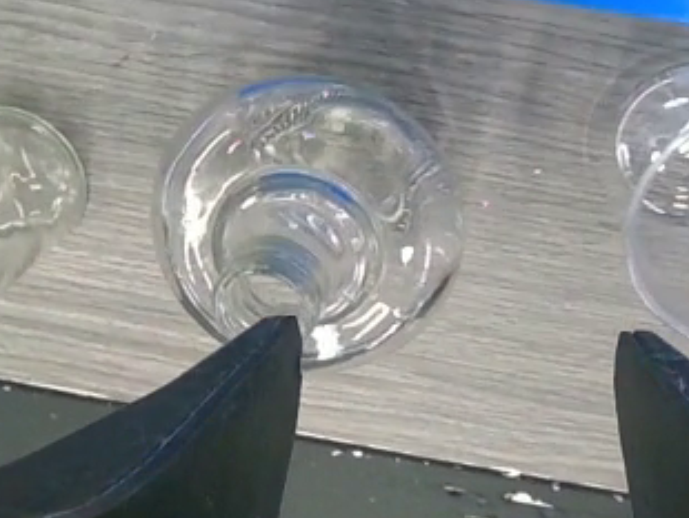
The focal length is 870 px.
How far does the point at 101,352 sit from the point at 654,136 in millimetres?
190

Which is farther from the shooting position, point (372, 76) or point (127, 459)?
point (372, 76)

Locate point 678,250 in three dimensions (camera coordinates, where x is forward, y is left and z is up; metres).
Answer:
(0.254, -0.102, 0.003)

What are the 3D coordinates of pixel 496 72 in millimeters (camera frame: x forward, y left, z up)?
(242, -43, 53)

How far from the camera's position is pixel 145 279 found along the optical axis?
287 mm

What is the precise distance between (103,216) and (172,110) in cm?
4.2

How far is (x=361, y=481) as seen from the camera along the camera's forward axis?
12.02 inches

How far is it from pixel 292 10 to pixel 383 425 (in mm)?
138

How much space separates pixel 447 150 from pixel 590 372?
0.285 ft

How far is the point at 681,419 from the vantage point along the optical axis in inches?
3.88

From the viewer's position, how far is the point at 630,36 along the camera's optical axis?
0.23 m

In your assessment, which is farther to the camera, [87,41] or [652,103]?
[87,41]

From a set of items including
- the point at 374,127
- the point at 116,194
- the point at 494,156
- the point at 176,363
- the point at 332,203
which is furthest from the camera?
the point at 176,363

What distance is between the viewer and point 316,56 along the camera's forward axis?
24.9 cm

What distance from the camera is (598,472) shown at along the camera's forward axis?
0.29 metres

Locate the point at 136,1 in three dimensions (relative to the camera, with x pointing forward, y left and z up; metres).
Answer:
(0.252, 0.057, 0.072)

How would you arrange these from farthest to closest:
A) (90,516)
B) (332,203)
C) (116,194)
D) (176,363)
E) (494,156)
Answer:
(176,363) > (116,194) > (494,156) > (332,203) > (90,516)

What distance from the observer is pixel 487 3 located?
235mm

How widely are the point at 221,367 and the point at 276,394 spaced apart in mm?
16

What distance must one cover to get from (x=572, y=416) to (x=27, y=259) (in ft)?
0.56

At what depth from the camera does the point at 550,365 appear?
276 millimetres

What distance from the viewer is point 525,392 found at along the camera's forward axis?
0.28m

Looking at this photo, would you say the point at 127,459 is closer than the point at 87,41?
Yes
